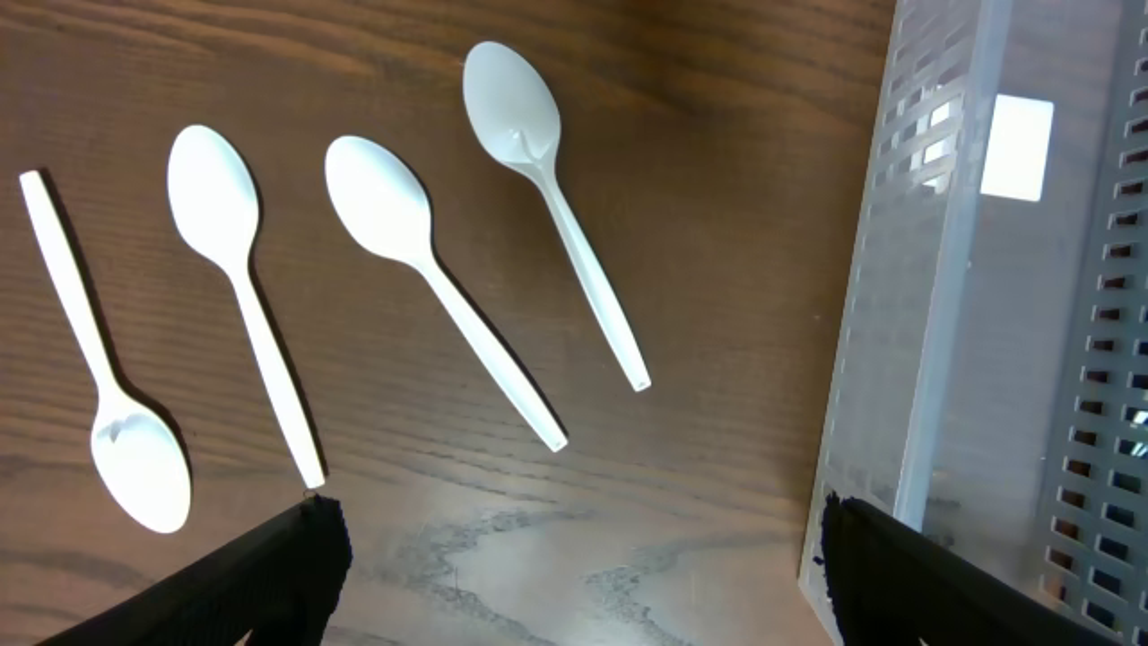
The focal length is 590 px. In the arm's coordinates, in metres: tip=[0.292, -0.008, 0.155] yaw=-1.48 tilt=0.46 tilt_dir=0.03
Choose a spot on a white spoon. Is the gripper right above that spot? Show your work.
White spoon: pixel (377, 191)
Where the gripper would land: (565, 400)
Error right in the image: about -0.084 m
Error up in the image: about 0.091 m
Image right, in the arm's axes = (cos(yaw), sin(yaw)) = (cos(-1.48), sin(-1.48)) = (0.091, -0.996)
Image up, in the arm's axes = (-sin(yaw), cos(yaw)) = (0.996, 0.091)
Move = error right * image right + error up * image up = -0.084 * (0.091, -0.996) + 0.091 * (0.996, 0.091) = (0.083, 0.092) m
Goal = tip + move = (0.292, -0.008) + (0.083, 0.092) = (0.375, 0.084) m
Length of the move = sqrt(0.083^2 + 0.092^2) = 0.124 m
Lined up (within 0.02 m)? 0.124 >= 0.02, so no
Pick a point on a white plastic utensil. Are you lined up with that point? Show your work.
White plastic utensil: pixel (212, 196)
Where the gripper would land: (565, 400)
Error right in the image: about -0.157 m
Error up in the image: about 0.089 m
Image right, in the arm's axes = (cos(yaw), sin(yaw)) = (cos(-1.48), sin(-1.48)) = (0.091, -0.996)
Image up, in the arm's axes = (-sin(yaw), cos(yaw)) = (0.996, 0.091)
Move = error right * image right + error up * image up = -0.157 * (0.091, -0.996) + 0.089 * (0.996, 0.091) = (0.074, 0.164) m
Goal = tip + move = (0.292, -0.008) + (0.074, 0.164) = (0.366, 0.156) m
Length of the move = sqrt(0.074^2 + 0.164^2) = 0.180 m
Lined up (within 0.02 m)? 0.180 >= 0.02, so no
